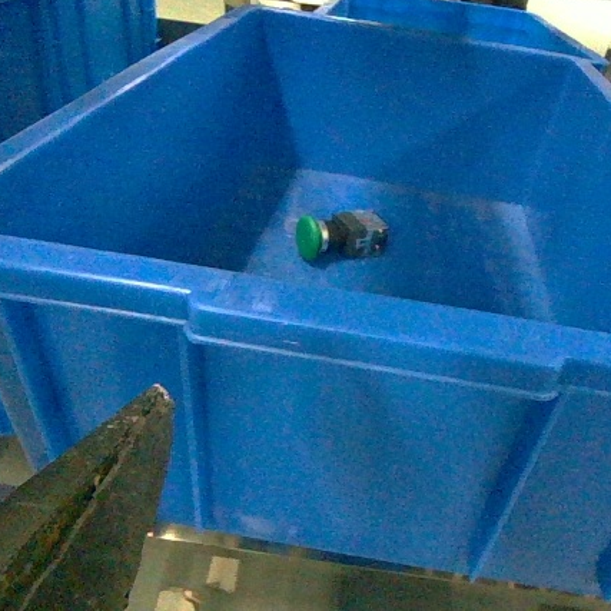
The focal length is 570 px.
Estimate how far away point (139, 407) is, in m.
0.092
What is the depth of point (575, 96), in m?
0.532
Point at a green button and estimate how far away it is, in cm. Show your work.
Position in the image: (336, 233)
Edges: (297, 241), (388, 231)
Size in pixels = sqrt((388 - 297)^2 + (241 - 231)^2) = 92 px
Physical size ≈ 8.2 cm
Distance from the camera = focal length * physical size / size in pixels = 570 * 8.2 / 92 = 50.8 cm
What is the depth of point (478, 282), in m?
0.513
